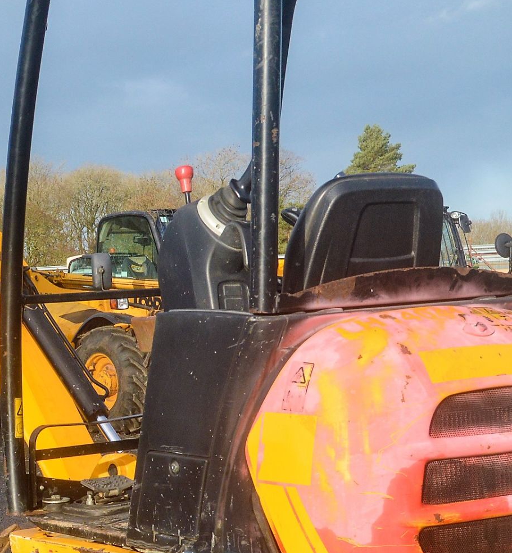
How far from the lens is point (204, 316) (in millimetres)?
3501

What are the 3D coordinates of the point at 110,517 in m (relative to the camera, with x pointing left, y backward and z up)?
(0.48, -4.01, -0.80)

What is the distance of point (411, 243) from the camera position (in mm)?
3574

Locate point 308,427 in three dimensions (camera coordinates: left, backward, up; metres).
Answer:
(-0.13, -3.10, -0.38)

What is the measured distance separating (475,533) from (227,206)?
1.22 m

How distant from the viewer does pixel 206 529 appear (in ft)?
10.9

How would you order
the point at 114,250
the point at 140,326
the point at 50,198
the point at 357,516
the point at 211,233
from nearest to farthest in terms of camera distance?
the point at 357,516, the point at 211,233, the point at 140,326, the point at 114,250, the point at 50,198

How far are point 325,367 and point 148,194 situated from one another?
77.7ft

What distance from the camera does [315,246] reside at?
3.38 m

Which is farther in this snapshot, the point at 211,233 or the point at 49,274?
the point at 49,274

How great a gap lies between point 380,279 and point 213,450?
0.66 m

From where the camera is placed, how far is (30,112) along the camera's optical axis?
4.08 m

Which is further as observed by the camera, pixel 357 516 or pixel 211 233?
pixel 211 233

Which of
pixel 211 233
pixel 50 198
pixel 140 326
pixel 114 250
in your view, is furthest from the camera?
pixel 50 198

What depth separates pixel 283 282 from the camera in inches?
135

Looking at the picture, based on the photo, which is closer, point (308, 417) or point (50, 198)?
point (308, 417)

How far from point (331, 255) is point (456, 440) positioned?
0.63m

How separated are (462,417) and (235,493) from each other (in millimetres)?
633

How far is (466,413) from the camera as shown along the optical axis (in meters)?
3.20

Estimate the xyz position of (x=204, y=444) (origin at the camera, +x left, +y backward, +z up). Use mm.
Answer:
(144, -3402, -470)

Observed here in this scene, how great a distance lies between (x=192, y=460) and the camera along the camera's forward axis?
11.2 feet

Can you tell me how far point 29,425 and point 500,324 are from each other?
2.23m

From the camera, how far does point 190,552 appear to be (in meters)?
3.37
